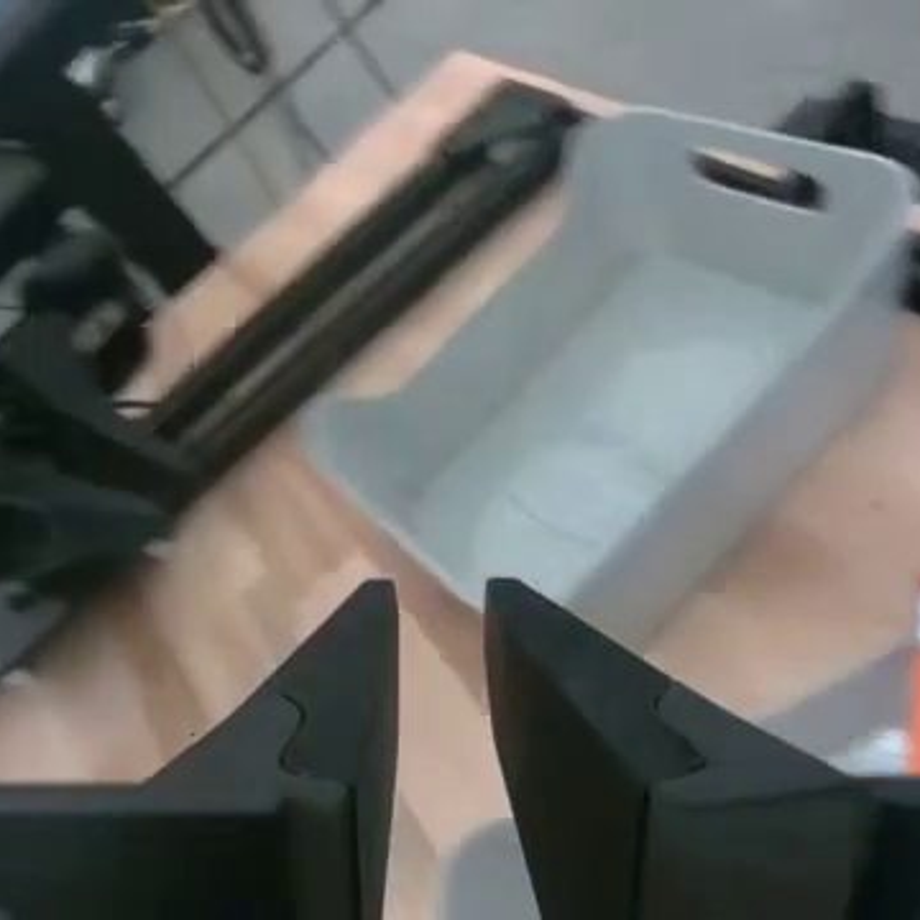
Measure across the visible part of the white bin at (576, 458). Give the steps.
Real size ≈ 21.5 cm
Edge pixels: (434, 572), (830, 148)
Size in the image = √((830 − 434)² + (572 − 148)²) = 580 px
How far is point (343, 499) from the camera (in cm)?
41.1
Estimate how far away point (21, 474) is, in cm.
25.2
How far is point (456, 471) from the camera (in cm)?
38.0
